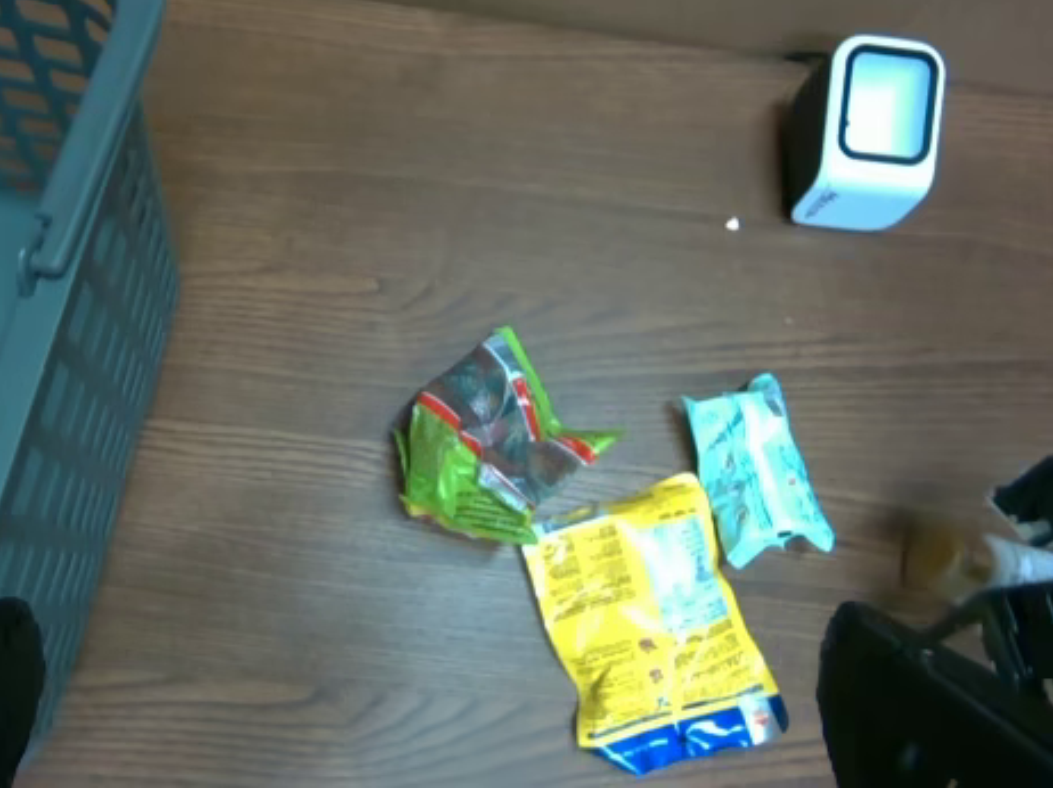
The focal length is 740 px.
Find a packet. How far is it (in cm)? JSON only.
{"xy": [657, 652], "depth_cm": 47.7}
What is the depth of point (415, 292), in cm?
55.3
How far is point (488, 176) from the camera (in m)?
0.587
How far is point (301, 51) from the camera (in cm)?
60.5
